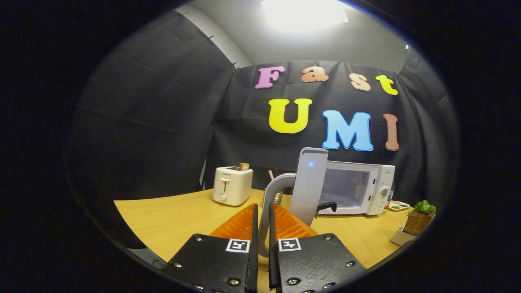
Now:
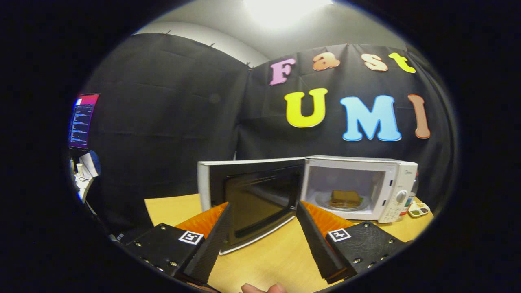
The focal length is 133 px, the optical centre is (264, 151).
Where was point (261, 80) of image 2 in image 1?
[246, 82]
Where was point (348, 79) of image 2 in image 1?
[332, 94]
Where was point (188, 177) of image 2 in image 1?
[153, 175]
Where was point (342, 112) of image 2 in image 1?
[322, 123]
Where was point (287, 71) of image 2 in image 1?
[275, 78]
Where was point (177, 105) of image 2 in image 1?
[159, 90]
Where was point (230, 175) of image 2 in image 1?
moved
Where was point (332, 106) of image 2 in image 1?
[314, 117]
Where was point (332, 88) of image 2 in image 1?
[316, 100]
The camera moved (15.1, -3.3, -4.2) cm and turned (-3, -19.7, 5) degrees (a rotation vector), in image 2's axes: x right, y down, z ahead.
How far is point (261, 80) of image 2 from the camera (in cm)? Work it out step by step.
In image 1: (246, 82)
Lens distortion: too large to triangulate
Depth: about 106.6 cm
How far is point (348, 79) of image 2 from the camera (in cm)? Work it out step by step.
In image 1: (332, 94)
Lens distortion: too large to triangulate
Depth: about 59.5 cm
